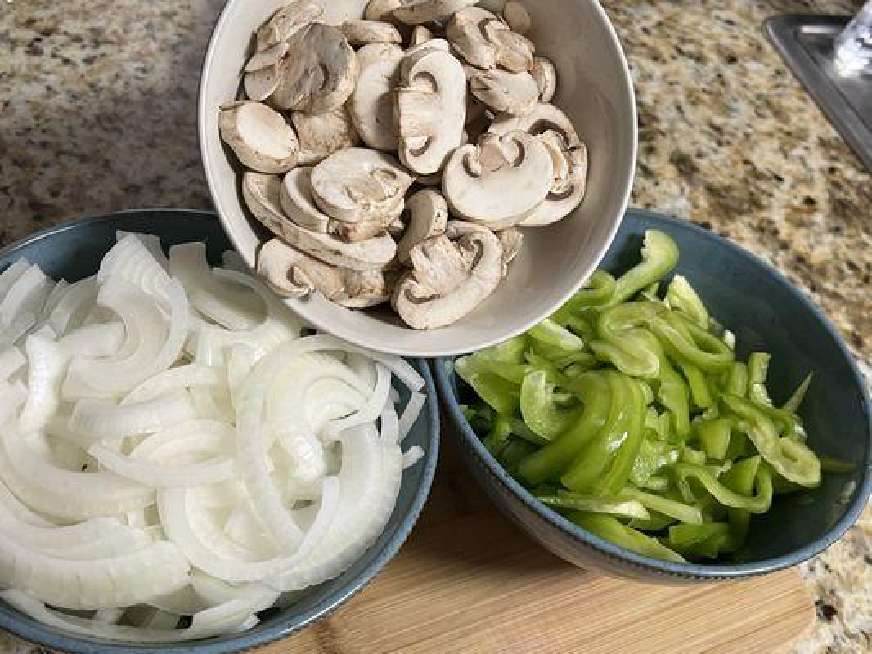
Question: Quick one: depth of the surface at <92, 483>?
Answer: 18.3 in

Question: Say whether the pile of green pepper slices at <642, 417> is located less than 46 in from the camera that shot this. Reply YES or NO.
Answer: YES

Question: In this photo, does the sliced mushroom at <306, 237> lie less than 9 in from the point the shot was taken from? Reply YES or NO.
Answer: NO

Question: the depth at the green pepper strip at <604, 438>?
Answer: 20.6 in

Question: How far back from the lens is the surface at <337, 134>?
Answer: 20.3 in

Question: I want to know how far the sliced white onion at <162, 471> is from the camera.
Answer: 18.4 in

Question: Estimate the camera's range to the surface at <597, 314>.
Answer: 22.7 in

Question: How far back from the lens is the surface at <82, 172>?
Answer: 25.0 in

